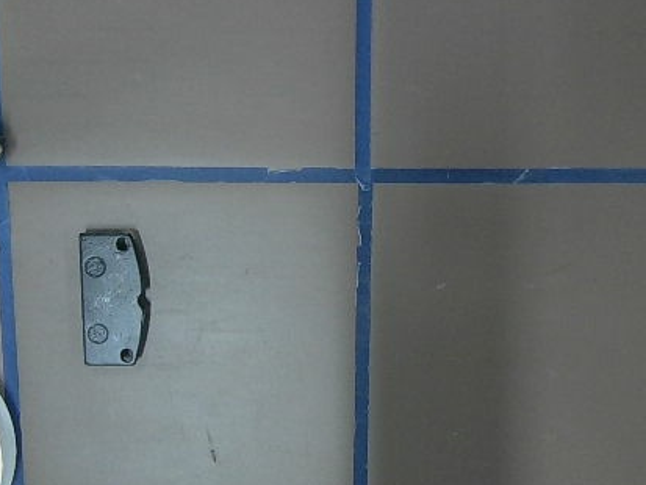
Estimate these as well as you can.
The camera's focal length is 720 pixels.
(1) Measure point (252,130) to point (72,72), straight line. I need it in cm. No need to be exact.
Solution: Approximately 12 cm.
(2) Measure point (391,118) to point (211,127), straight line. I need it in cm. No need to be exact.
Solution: Approximately 12 cm.
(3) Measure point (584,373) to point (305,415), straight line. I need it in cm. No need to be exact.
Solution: Approximately 19 cm.
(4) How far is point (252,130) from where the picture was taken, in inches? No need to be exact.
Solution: Point (252,130) sits about 19 in away.
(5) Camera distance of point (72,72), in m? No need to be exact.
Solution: It's 0.47 m away.
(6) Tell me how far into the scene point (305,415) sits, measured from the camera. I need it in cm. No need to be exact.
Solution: 50 cm or so.
